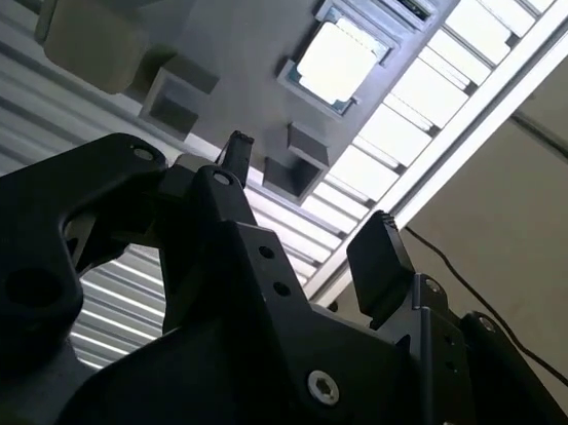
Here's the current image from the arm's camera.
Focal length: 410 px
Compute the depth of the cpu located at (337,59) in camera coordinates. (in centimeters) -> 26.1 centimeters
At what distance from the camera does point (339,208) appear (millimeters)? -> 350 millimeters
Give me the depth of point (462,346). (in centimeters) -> 9.2 centimeters
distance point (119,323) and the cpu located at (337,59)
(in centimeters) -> 34.5 centimeters
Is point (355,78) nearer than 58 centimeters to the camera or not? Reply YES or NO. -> YES
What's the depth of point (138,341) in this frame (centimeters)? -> 44.6 centimeters
